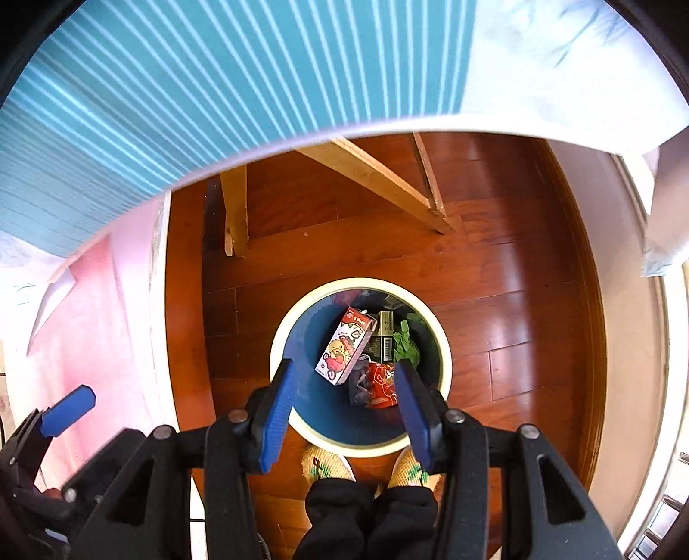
Out of pixel <214, 113> and pixel <162, 402>, closest to the camera is pixel <214, 113>.
Between pixel <340, 119> and pixel <226, 282>, the nearer to the camera turns out to be pixel <340, 119>.
The distance from the camera to pixel <323, 412> is 409mm.
